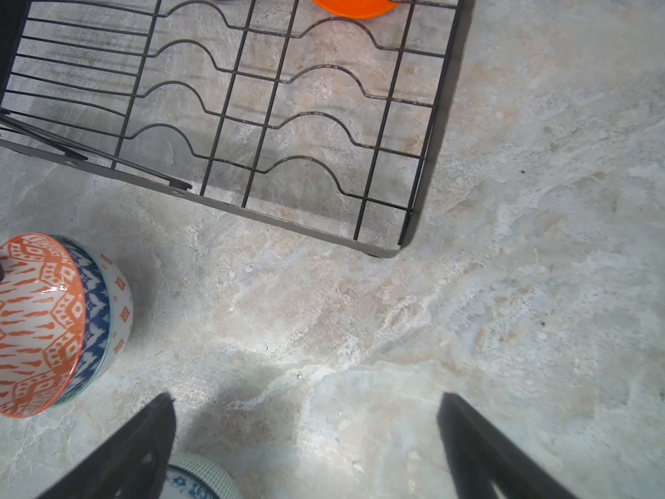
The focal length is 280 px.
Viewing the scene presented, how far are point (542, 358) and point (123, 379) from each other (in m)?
0.345

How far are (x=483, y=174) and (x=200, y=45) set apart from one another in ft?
0.888

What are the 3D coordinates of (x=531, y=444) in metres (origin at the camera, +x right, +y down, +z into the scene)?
(0.140, 0.129, 0.210)

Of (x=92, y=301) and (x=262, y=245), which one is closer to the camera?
(x=92, y=301)

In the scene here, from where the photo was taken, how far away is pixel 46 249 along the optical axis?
0.637 feet

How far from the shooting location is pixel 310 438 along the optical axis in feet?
0.733

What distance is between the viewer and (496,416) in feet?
0.699

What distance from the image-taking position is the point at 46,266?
0.201 metres

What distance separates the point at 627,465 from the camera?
0.204 meters

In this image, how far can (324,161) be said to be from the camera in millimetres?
237

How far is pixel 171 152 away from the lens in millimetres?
252

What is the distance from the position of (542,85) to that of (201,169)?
11.27 inches

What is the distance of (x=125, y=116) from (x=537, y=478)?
35.6 cm

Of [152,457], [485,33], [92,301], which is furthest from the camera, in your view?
[485,33]

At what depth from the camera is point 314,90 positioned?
24.0 cm

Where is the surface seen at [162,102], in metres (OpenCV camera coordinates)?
(-0.164, -0.131, 0.256)

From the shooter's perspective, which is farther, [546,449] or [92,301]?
[546,449]

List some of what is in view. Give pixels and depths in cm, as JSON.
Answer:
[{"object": "tabletop", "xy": [360, 346], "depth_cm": 22.6}, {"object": "blue bowl", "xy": [198, 477], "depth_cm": 17.3}]
